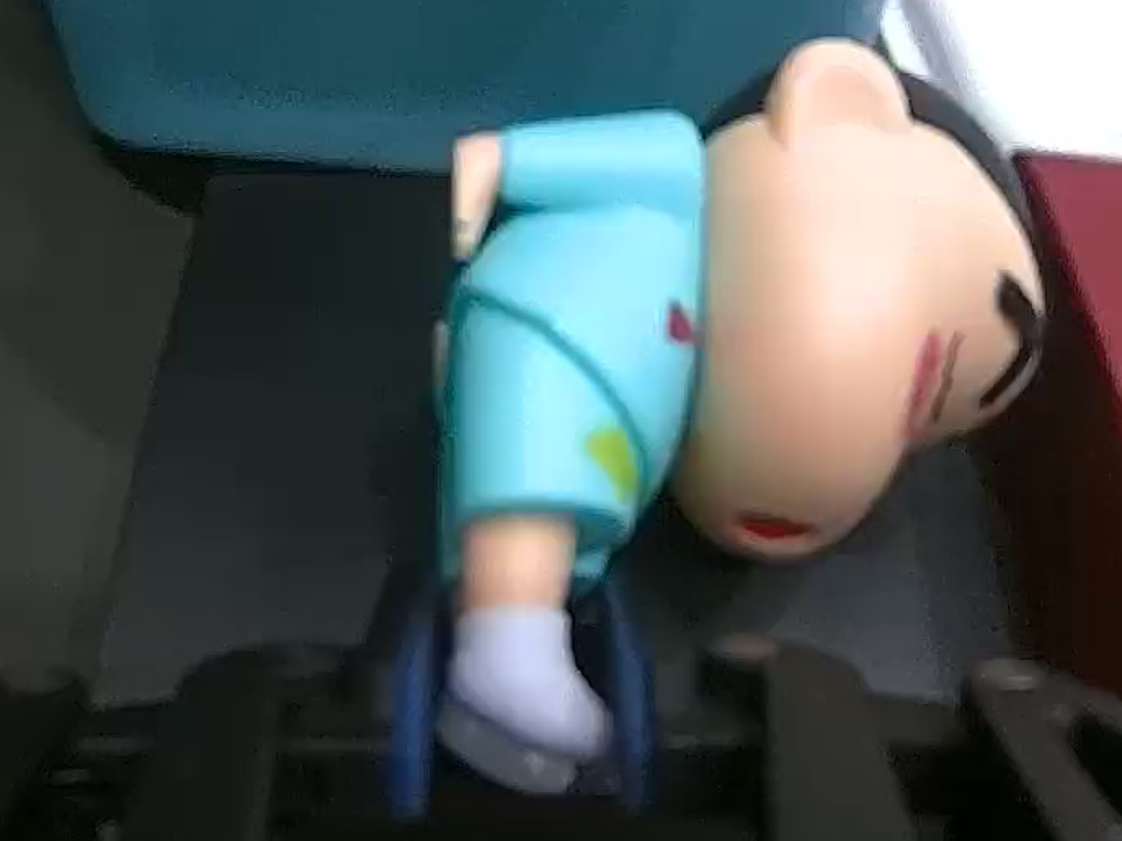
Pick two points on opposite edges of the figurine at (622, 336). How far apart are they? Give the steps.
Actual size ≈ 6.8 cm
Edge pixels: (457, 148), (812, 554)
Apparent size = √((812 - 457)² + (554 - 148)²) = 539 px
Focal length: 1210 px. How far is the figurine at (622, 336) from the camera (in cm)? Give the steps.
Depth = focal length × actual size / apparent size = 1210 × 6.8 / 539 = 15.3 cm
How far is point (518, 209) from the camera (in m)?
0.146
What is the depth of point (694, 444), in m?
0.148
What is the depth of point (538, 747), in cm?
12.5
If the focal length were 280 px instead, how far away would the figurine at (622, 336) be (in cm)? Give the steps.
Depth = focal length × actual size / apparent size = 280 × 6.8 / 539 = 3.5 cm
